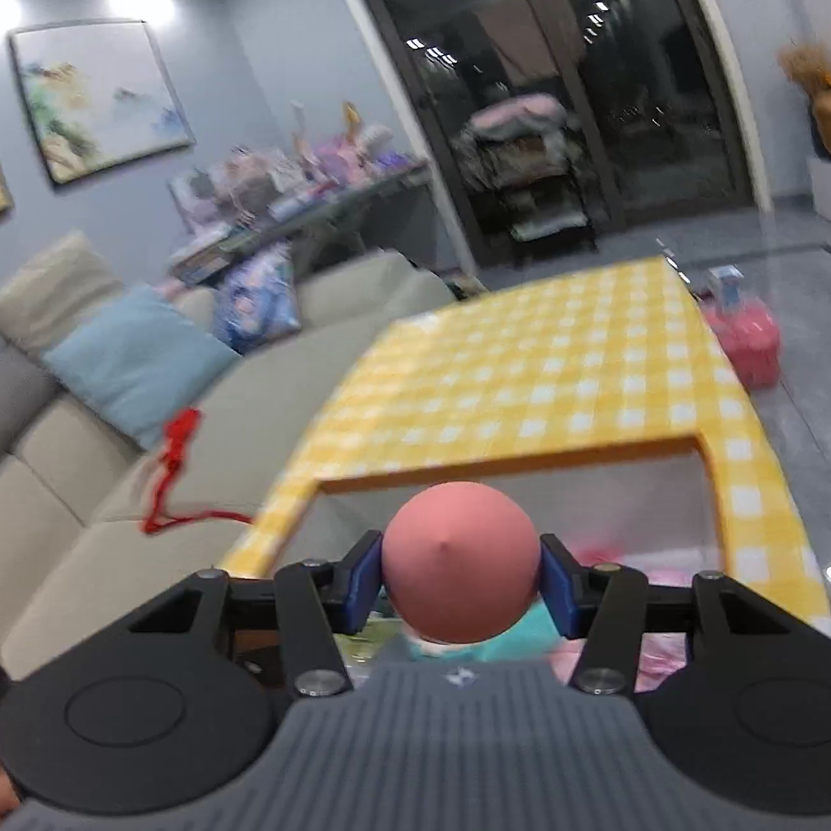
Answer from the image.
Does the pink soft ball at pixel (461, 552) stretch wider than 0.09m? No
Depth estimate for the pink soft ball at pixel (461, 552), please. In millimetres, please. 122mm
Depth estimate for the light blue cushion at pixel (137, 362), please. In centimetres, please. 98.2cm
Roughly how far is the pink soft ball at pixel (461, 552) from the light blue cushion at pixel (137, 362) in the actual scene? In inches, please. 47.2in
